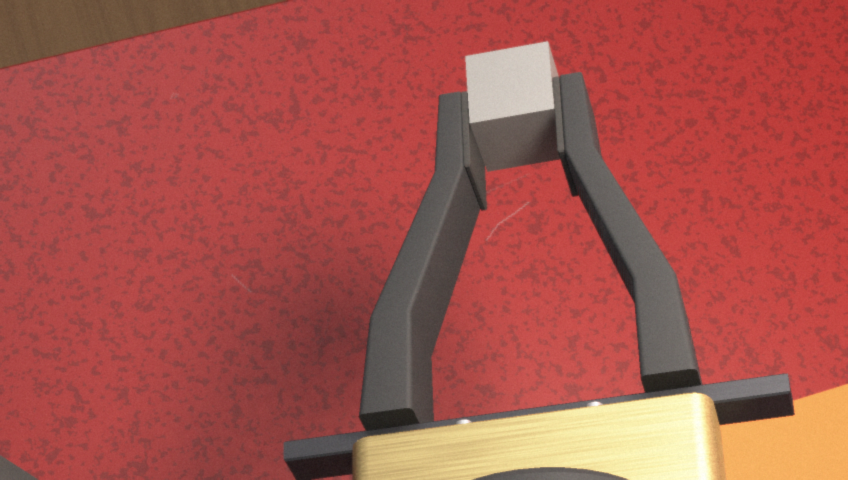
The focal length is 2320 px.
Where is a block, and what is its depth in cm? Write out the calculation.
Pixel: (513, 105)
Endpoints: (505, 49), (525, 164)
Apparent span = sqrt((525 - 505)^2 + (164 - 49)^2) = 117 px
Actual span: about 3.3 cm
Depth = focal length * actual span / apparent span = 2320 * 3.3 / 117 = 65.4 cm
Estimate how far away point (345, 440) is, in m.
0.605
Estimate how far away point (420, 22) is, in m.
0.859
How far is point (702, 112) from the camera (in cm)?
84.7
